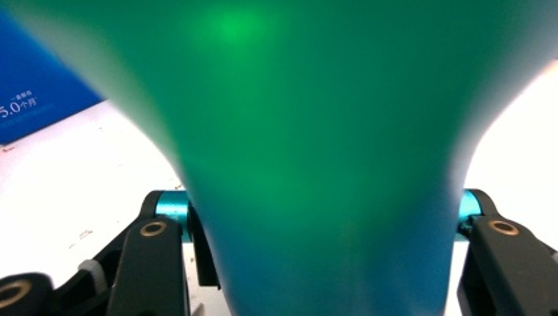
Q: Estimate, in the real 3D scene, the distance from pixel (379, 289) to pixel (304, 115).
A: 0.045 metres.
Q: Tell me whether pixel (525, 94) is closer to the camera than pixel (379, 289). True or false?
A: False.
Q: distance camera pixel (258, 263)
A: 0.065 metres.
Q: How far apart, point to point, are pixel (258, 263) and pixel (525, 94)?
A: 0.284 metres.
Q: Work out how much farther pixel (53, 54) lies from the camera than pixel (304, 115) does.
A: 0.250 metres.
